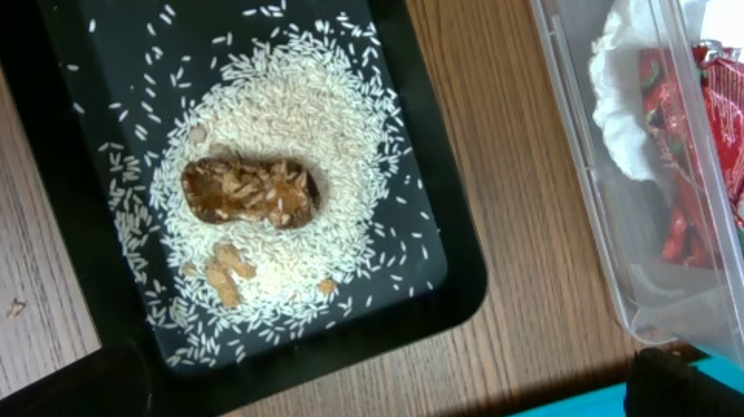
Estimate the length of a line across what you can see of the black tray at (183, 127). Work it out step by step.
Real size ≈ 19.1 cm
Edge pixels: (41, 178), (417, 44)
Size in the image = √((417 - 41)² + (178 - 44)²) = 399 px
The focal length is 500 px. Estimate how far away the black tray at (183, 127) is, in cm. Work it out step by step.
Distance = focal length × real size / size in the image = 500 × 19.1 / 399 = 23.9 cm
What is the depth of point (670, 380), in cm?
8.2
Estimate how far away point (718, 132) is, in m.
0.268
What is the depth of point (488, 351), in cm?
30.4
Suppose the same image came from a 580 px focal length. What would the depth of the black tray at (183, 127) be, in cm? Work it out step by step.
Distance = focal length × real size / size in the image = 580 × 19.1 / 399 = 27.8 cm
